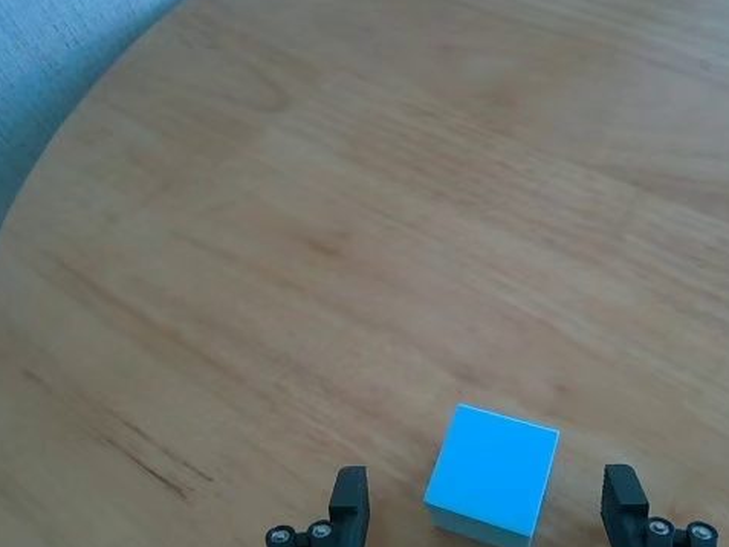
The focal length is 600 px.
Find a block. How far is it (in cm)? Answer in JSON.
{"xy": [491, 474], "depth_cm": 16.2}
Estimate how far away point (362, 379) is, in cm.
21.2
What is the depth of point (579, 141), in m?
0.263
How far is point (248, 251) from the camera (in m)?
0.245
